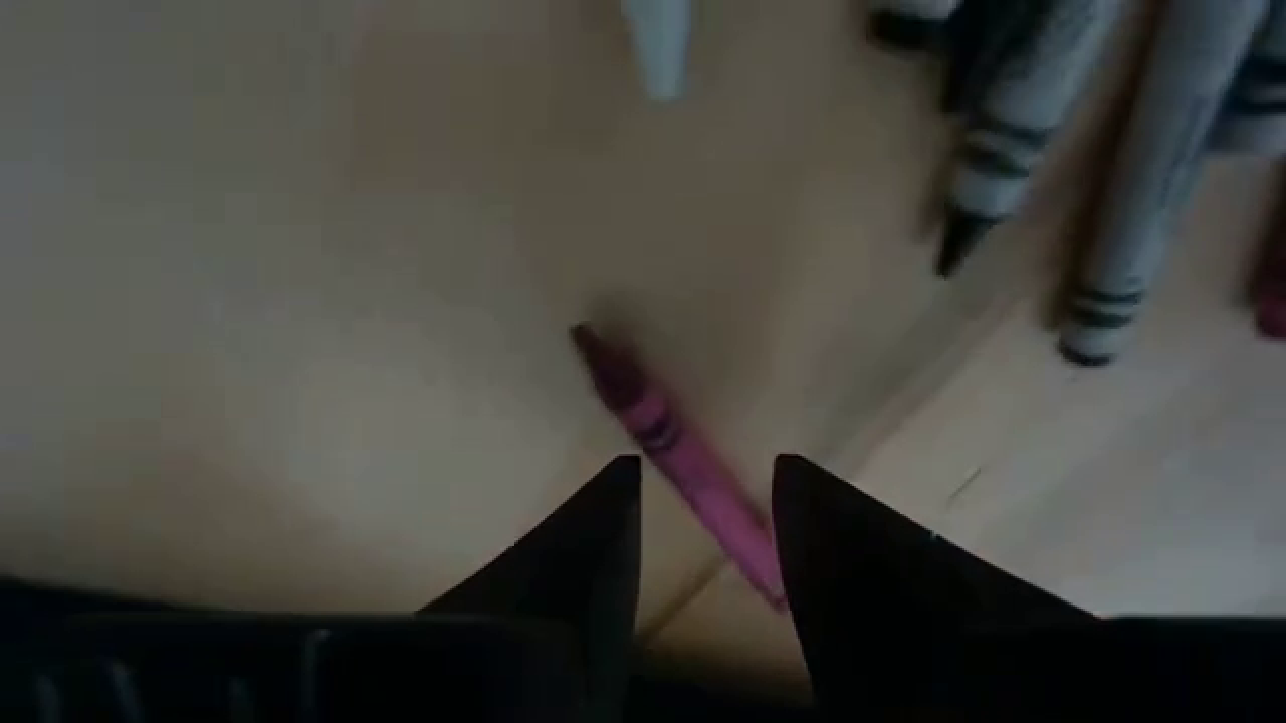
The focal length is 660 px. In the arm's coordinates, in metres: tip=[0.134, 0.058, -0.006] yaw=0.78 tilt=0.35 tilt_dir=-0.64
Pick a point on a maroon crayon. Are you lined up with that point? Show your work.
Maroon crayon: pixel (674, 452)
Going straight down, the gripper lands at: (706, 439)
Offset right in the picture: about -0.006 m
Offset up in the picture: about -0.001 m
Picture right, in the arm's axes = (cos(yaw), sin(yaw)) = (cos(0.78), sin(0.78)) = (0.711, 0.703)
Picture up, in the arm's axes = (-sin(yaw), cos(yaw)) = (-0.703, 0.711)
Move = offset right * picture right + offset up * picture up = -0.006 * (0.711, 0.703) + (-0.001) * (-0.703, 0.711) = (-0.004, -0.005) m
Target = tip + move = (0.134, 0.058) + (-0.004, -0.005) = (0.130, 0.053) m
Distance to move = sqrt((-0.004)^2 + (-0.005)^2) = 0.006 m
Lined up (within 0.02 m)? 0.006 < 0.02, so yes
